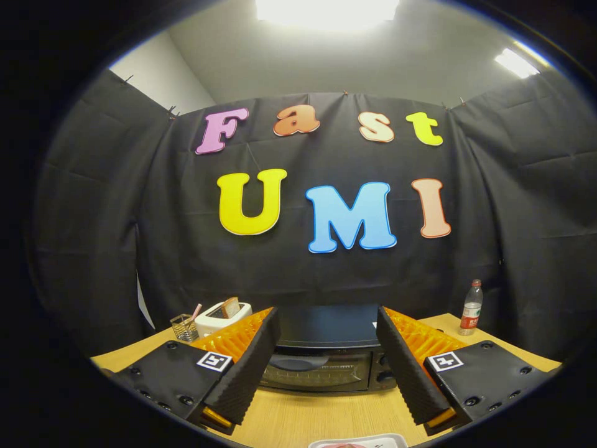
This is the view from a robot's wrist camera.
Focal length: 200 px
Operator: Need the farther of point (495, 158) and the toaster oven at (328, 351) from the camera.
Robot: point (495, 158)
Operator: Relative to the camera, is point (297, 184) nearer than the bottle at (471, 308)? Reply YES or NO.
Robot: NO
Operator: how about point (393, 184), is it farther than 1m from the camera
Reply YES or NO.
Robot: NO
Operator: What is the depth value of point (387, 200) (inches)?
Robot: about 28.2in
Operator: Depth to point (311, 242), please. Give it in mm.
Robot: about 725mm
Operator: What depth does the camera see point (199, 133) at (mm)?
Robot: about 872mm
